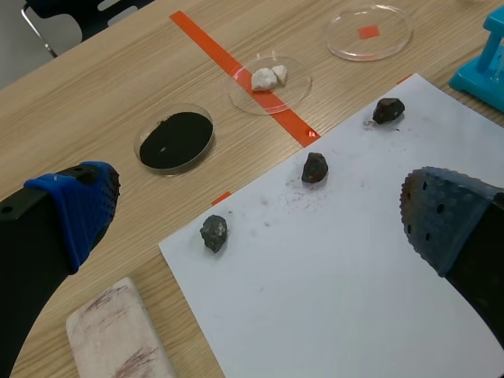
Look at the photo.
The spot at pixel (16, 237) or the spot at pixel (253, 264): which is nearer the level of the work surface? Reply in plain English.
The spot at pixel (253, 264) is lower.
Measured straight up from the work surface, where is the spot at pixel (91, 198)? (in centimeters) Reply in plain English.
Its height is 20 cm.
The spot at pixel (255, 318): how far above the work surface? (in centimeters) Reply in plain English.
Its height is 0 cm.
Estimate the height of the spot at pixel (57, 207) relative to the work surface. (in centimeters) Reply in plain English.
Its height is 21 cm.
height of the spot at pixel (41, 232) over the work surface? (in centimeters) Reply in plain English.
It's 21 cm up.
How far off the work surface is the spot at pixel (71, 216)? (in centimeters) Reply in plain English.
Its height is 21 cm.
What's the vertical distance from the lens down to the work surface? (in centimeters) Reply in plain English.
The camera is at 28 cm.
